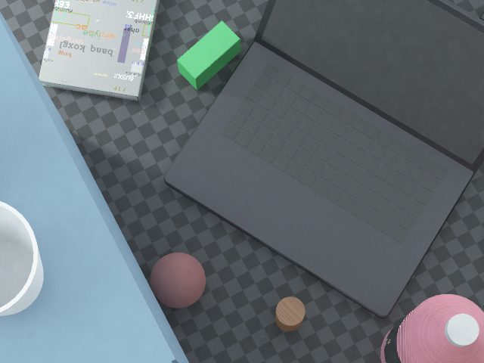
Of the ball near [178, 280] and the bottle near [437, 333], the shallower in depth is the bottle.
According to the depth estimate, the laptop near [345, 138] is 1.43 m from the camera.
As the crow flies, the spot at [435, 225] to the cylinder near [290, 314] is 0.22 m.
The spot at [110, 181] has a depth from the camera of 1.43 m.
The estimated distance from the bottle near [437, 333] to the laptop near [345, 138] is 0.38 m.
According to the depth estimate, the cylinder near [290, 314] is 1.33 m from the camera.
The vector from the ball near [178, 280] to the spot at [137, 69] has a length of 0.29 m.
